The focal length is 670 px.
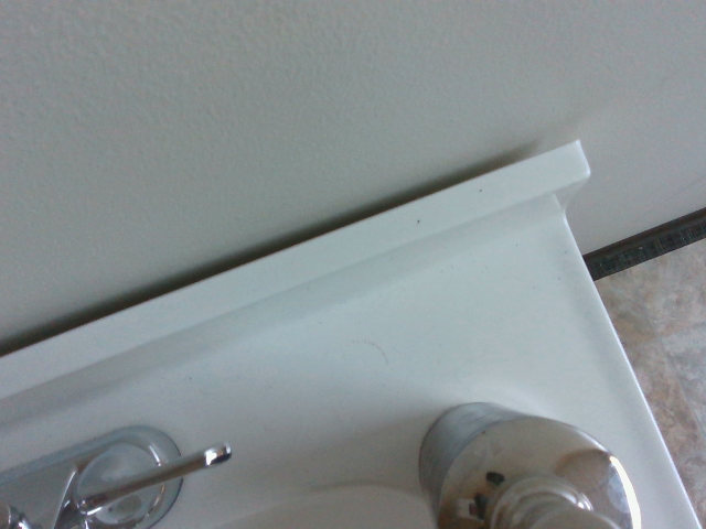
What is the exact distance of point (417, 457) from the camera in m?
0.395

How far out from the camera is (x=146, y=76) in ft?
0.619

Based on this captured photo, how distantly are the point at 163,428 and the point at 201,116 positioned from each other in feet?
0.782

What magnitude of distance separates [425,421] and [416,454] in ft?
0.066

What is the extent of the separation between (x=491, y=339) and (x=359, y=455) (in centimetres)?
10.4

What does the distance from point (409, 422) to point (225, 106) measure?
0.799 ft

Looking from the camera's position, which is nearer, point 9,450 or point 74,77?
point 74,77

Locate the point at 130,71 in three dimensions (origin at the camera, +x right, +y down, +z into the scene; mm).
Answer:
(-61, -51, 185)

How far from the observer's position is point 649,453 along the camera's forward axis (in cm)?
39.7

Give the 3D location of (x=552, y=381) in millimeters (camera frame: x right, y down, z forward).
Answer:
(117, 73, 398)

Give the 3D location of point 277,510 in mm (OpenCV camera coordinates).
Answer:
(-45, 147, 391)

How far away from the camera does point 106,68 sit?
181 millimetres

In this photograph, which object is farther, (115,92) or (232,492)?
(232,492)

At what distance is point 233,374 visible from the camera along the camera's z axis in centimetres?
39.6

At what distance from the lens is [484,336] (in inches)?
15.72

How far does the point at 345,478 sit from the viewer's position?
0.393 metres

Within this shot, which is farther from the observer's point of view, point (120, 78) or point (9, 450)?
point (9, 450)

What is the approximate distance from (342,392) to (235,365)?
2.57 inches

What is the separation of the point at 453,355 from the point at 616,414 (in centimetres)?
10.1

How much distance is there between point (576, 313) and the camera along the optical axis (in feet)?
1.314

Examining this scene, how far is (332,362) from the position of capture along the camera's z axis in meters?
0.397
